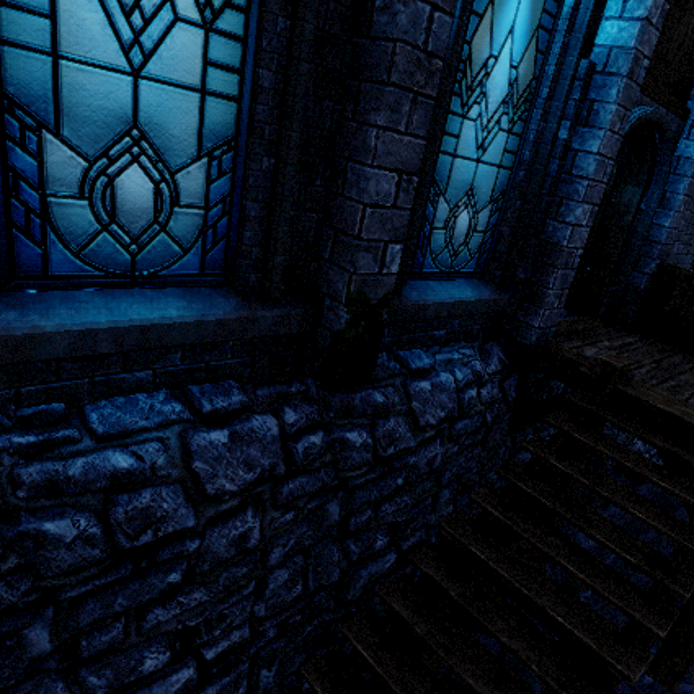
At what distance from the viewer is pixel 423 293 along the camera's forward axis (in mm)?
4858

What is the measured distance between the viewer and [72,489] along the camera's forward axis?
305cm

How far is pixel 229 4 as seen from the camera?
3.05 meters

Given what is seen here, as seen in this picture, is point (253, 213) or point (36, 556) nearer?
point (36, 556)

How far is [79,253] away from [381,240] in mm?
1838

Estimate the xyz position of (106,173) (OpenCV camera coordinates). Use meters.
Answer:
(-1.25, -0.91, 3.03)

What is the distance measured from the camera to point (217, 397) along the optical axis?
379 centimetres

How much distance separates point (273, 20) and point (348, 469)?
10.3 ft

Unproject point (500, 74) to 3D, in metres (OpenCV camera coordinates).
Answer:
(1.37, -2.38, 4.55)

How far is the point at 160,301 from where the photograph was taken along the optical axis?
133 inches

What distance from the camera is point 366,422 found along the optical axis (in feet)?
14.5

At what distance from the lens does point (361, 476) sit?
438cm

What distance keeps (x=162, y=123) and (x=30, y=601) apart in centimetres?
272

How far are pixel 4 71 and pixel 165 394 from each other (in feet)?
6.20

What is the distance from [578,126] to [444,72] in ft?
7.18

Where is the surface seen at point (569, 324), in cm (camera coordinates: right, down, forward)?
(314, -31, 701)

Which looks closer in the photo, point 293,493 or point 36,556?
point 36,556

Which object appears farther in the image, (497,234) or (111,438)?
(497,234)

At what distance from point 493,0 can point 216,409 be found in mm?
3829

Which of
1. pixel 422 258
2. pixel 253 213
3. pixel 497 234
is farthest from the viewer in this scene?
pixel 497 234

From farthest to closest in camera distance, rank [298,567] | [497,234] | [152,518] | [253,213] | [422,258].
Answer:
[497,234] → [422,258] → [298,567] → [253,213] → [152,518]

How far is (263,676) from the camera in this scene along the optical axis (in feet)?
14.2

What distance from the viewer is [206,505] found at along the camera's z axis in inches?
139
